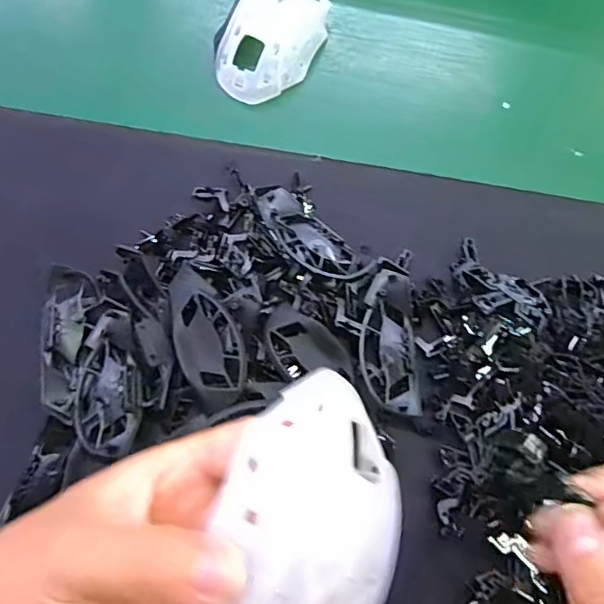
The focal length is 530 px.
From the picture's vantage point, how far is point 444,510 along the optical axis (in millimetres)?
294

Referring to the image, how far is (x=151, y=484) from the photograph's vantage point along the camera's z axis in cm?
20.1

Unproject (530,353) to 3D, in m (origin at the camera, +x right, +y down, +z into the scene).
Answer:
(0.129, 0.027, 0.306)

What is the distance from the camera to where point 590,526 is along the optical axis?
192 mm

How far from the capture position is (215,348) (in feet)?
0.986

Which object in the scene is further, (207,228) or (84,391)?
(207,228)

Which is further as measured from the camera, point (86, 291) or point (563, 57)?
point (563, 57)

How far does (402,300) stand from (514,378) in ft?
0.245

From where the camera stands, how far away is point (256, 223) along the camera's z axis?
333mm

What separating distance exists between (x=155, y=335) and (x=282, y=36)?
229 millimetres

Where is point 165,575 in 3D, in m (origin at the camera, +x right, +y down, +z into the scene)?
(-0.039, 0.077, 0.160)

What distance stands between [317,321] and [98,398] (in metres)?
0.127

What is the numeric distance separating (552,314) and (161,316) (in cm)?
23.1

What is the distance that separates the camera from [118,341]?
1.025 feet

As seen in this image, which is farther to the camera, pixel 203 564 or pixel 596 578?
pixel 596 578

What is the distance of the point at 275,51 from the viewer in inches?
14.47

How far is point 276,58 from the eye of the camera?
370mm

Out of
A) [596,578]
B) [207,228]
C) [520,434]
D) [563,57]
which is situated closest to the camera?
[596,578]

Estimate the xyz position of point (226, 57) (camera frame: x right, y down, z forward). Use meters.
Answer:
(-0.055, -0.179, 0.374)

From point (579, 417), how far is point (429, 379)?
80 millimetres

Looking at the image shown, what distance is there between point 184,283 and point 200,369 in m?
0.053

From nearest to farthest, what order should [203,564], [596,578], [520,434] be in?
[203,564] → [596,578] → [520,434]

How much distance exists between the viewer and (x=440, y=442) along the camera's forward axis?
30.7 centimetres
